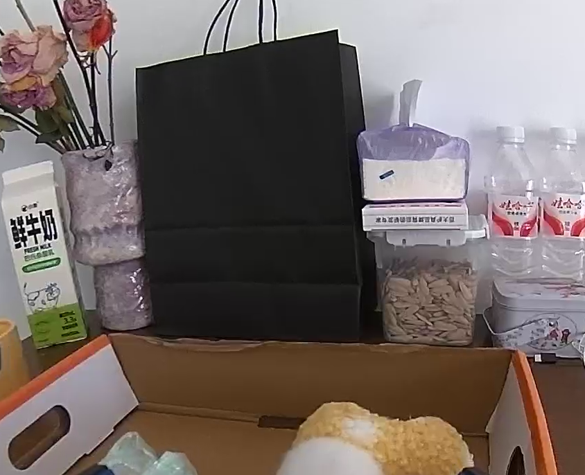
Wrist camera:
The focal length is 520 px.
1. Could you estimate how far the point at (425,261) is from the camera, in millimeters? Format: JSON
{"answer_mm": 496}
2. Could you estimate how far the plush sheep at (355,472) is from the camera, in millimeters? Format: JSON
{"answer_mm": 207}
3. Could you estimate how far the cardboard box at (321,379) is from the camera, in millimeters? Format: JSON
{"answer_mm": 361}
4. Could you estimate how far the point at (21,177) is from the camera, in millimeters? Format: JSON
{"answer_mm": 590}
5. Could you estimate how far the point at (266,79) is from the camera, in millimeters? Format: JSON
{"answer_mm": 526}
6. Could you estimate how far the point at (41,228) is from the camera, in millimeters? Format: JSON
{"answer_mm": 583}
